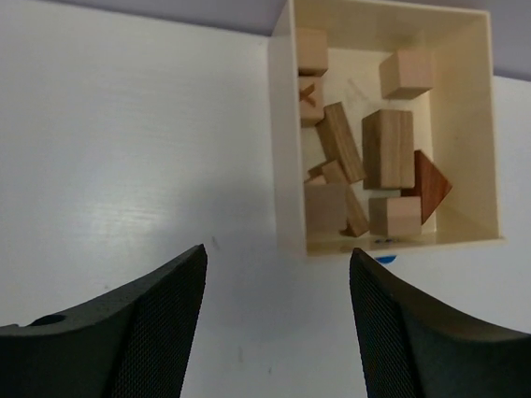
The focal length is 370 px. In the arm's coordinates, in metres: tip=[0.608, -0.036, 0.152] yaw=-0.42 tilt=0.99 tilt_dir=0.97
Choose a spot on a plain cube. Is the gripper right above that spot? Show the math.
Plain cube: at (407, 73)
Going straight down, the gripper lands at: (238, 246)
Gap right in the picture ≈ 0.123 m
Gap up in the picture ≈ 0.134 m
Picture right, in the arm's axes = (cos(yaw), sin(yaw)) = (cos(-0.42), sin(-0.42)) = (0.913, -0.408)
Picture up, in the arm's axes = (-sin(yaw), cos(yaw)) = (0.408, 0.913)
Move = gap right × picture right + gap up × picture up = 0.123 × (0.913, -0.408) + 0.134 × (0.408, 0.913) = (0.167, 0.072) m
Goal = tip + move = (0.608, -0.036) + (0.167, 0.072) = (0.775, 0.036) m
Length of the move = √(0.167² + 0.072²) = 0.182 m
Lined up (within 0.02 m)? 0.182 ≥ 0.02, so no
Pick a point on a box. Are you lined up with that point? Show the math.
Box: at (365, 29)
Going straight down, the gripper lands at: (238, 246)
Gap right in the picture ≈ 0.085 m
Gap up in the picture ≈ 0.161 m
Picture right, in the arm's axes = (cos(yaw), sin(yaw)) = (cos(-0.42), sin(-0.42)) = (0.913, -0.408)
Picture up, in the arm's axes = (-sin(yaw), cos(yaw)) = (0.408, 0.913)
Move = gap right × picture right + gap up × picture up = 0.085 × (0.913, -0.408) + 0.161 × (0.408, 0.913) = (0.143, 0.112) m
Goal = tip + move = (0.608, -0.036) + (0.143, 0.112) = (0.751, 0.076) m
Length of the move = √(0.143² + 0.112²) = 0.182 m
Lined up (within 0.02 m)? 0.182 ≥ 0.02, so no
